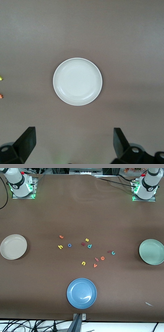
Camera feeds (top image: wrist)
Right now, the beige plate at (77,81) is 0.396 m from the gripper tips.
